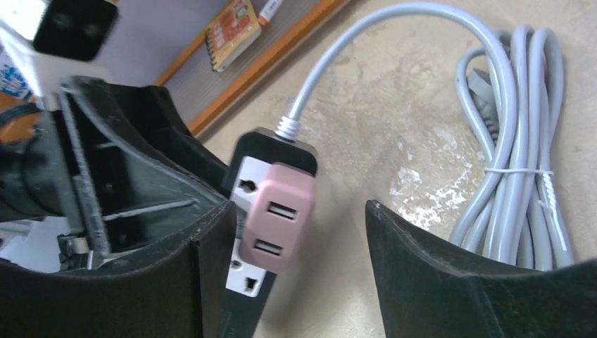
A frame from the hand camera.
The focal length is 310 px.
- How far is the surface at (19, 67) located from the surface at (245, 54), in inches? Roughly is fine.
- I get 10 in.
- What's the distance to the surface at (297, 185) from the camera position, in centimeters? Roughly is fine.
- Roughly 14 cm.
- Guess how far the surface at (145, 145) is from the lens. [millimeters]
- About 169 mm from the camera.
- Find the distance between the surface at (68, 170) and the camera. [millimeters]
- 165 mm, roughly.
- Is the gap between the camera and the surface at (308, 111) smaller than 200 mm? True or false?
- false
